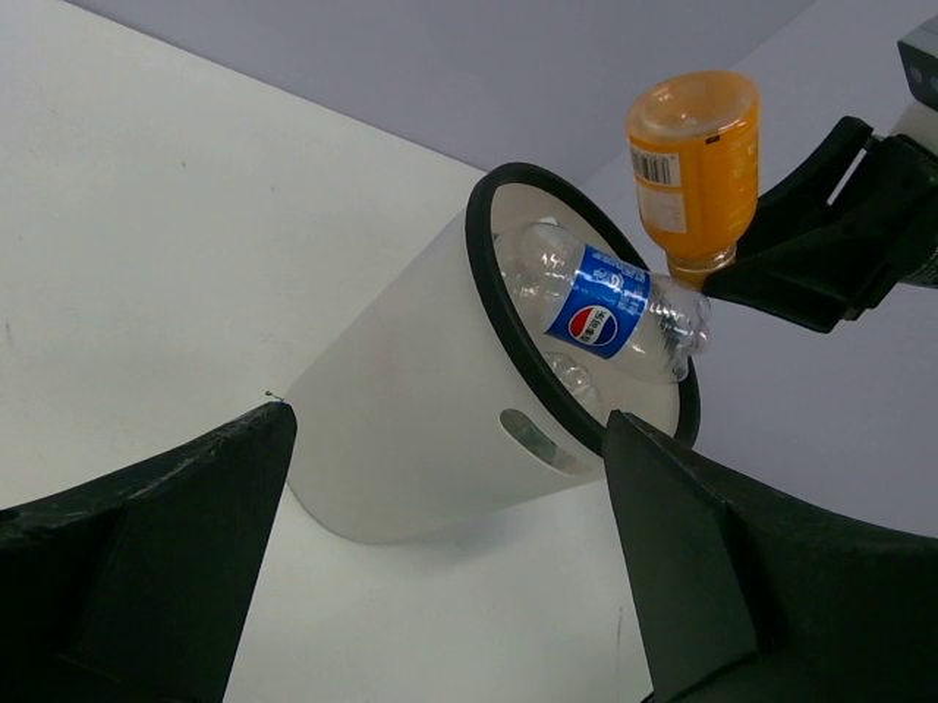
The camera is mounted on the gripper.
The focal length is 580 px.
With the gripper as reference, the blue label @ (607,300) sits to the right.
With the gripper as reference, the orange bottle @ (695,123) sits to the right.
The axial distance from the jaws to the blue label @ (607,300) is 139 mm.
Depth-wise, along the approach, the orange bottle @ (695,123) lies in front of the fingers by 183 mm.
